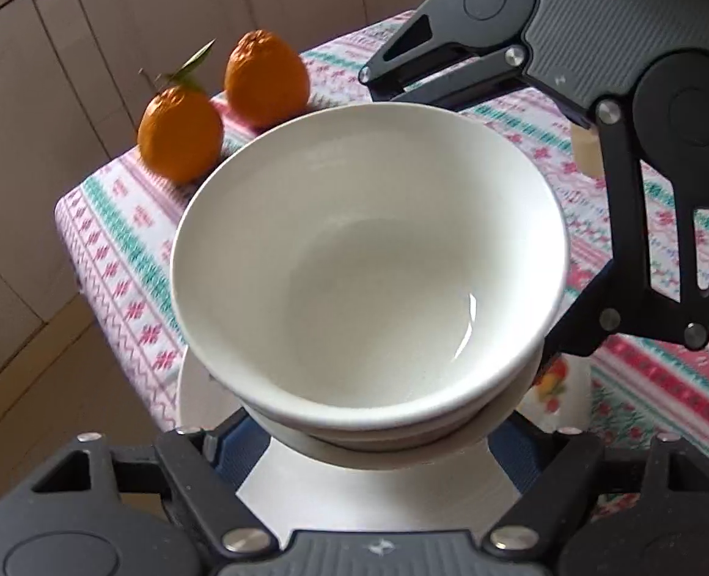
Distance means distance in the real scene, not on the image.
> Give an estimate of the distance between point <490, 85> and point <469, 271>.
A string stretched from point <490, 85> to point <469, 271> would measure 2.7 in.
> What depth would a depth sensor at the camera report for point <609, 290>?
The distance from the camera to point <609, 290> is 4.8 in.
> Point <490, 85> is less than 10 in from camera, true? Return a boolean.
True
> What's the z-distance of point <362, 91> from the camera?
As far as I can tell, point <362, 91> is 17.1 in from the camera.
